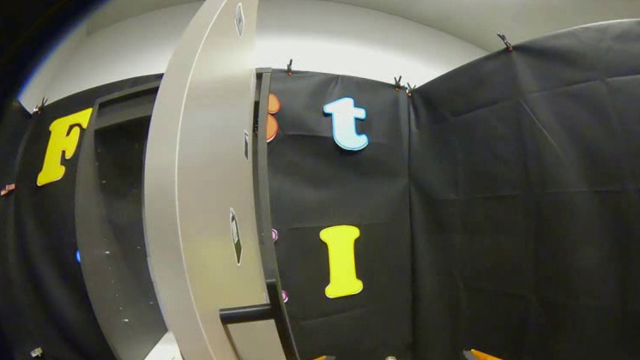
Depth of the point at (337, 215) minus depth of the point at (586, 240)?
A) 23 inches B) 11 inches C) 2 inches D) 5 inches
A) 23 inches
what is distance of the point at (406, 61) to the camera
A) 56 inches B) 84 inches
A) 56 inches
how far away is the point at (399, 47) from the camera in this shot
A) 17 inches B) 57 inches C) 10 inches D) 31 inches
B) 57 inches
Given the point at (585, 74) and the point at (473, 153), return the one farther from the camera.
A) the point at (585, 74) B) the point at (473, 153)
B) the point at (473, 153)
